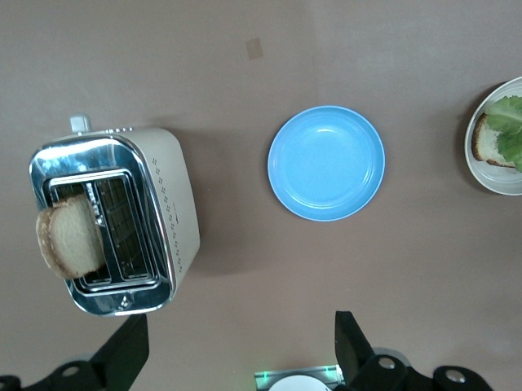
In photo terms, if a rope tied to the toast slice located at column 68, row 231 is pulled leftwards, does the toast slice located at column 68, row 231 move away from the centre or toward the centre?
Away from the centre.

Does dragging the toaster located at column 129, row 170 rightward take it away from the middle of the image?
No.

